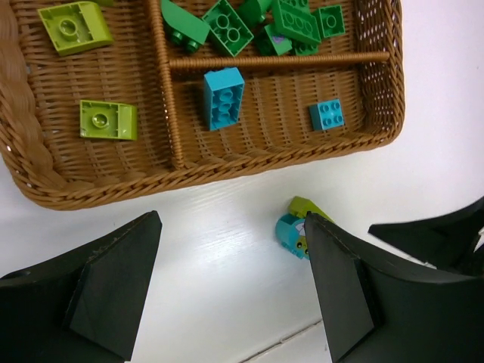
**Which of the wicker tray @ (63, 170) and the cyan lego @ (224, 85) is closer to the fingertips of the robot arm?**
cyan lego

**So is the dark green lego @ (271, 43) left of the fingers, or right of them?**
right

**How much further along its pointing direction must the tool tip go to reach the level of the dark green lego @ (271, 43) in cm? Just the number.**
22.3

